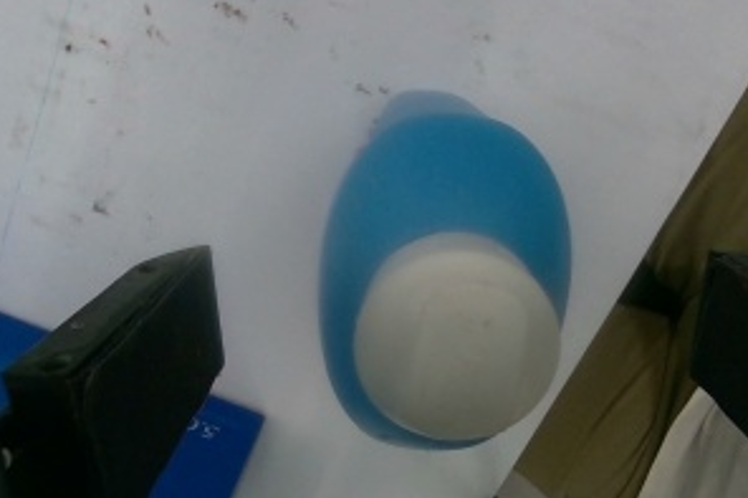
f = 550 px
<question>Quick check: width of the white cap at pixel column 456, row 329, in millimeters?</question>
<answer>31 mm</answer>
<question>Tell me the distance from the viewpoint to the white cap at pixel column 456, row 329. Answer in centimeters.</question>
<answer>8.1 cm</answer>
